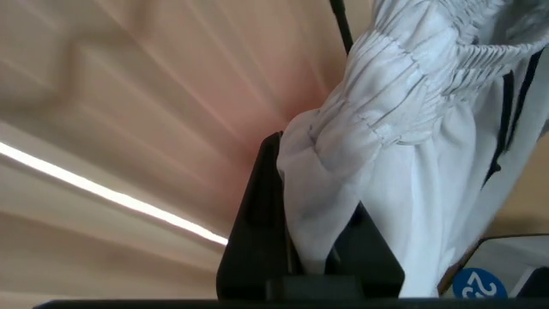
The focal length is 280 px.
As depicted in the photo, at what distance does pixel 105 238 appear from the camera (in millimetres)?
664

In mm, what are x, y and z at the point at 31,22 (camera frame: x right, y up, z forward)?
(-355, 191, 410)

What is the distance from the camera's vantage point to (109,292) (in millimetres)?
662

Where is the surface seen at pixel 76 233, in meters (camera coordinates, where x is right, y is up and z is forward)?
(-0.435, -0.178, 0.615)

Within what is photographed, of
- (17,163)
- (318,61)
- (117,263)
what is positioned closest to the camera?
(17,163)

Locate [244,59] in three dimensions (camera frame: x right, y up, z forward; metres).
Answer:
(-0.076, 0.246, 0.738)

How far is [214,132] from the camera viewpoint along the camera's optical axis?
729 millimetres

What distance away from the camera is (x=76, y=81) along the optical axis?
48.9 centimetres

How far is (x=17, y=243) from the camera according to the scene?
52.0 cm

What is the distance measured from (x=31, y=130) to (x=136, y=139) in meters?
0.202

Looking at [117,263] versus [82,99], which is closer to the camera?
[82,99]

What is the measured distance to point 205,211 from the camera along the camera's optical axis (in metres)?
0.802

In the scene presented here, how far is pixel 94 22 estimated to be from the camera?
481mm

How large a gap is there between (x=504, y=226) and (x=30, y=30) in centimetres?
128.2

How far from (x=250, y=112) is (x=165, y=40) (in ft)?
1.002

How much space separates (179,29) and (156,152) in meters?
0.282

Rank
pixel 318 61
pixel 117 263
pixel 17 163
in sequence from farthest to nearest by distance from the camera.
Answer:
pixel 318 61
pixel 117 263
pixel 17 163

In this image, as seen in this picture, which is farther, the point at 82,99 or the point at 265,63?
the point at 265,63

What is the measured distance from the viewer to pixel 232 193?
2.909 ft

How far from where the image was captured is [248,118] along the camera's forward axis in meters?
0.822

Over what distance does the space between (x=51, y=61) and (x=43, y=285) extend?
428 mm

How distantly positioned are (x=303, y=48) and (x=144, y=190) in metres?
0.580

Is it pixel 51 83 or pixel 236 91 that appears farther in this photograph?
pixel 236 91
